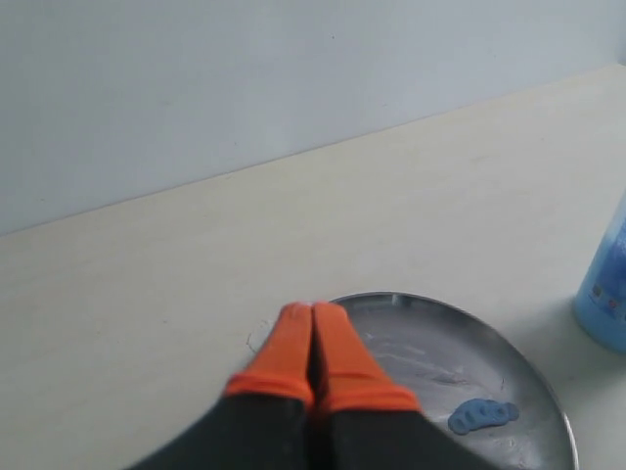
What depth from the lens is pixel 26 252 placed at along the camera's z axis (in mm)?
571

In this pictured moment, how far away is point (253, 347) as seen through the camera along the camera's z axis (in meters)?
0.46

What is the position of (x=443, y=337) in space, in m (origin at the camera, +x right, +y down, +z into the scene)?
(0.124, 0.117, 0.454)

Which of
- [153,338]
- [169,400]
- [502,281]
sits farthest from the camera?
[502,281]

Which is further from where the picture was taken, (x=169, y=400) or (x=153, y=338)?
(x=153, y=338)

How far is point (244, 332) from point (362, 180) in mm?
287

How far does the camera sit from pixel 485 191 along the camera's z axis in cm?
63.6

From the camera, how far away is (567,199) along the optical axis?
0.62 meters

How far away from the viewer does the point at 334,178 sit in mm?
668

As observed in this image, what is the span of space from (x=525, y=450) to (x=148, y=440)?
295mm

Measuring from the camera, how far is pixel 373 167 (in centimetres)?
68.7

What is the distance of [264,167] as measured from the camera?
695mm

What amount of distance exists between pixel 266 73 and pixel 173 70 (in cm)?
11.9

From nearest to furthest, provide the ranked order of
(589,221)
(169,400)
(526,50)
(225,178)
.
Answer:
1. (169,400)
2. (589,221)
3. (225,178)
4. (526,50)

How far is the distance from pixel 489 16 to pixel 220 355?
62.5cm

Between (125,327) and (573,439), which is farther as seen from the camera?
(125,327)

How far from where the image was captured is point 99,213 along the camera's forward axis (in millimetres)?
624

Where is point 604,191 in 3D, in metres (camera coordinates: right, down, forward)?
(0.380, -0.028, 0.629)

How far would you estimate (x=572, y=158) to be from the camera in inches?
27.19

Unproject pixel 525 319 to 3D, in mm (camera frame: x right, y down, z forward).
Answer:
(208, 103, 471)

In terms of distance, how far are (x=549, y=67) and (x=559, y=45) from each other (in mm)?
38

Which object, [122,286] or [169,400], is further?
[122,286]

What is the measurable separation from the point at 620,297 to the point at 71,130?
58.0cm
